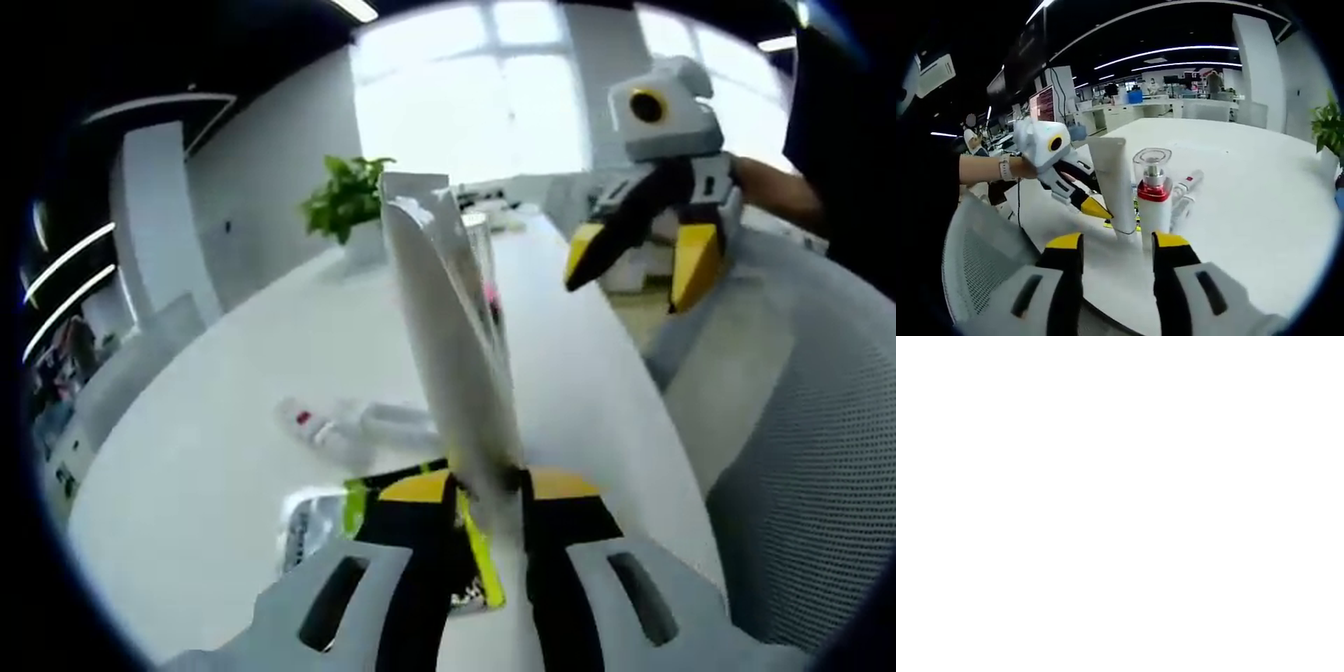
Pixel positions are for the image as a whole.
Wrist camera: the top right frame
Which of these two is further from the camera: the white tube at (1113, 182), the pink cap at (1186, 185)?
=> the pink cap
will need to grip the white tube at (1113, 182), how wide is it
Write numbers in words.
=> four centimetres
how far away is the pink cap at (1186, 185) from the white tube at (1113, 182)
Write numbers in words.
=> twenty centimetres
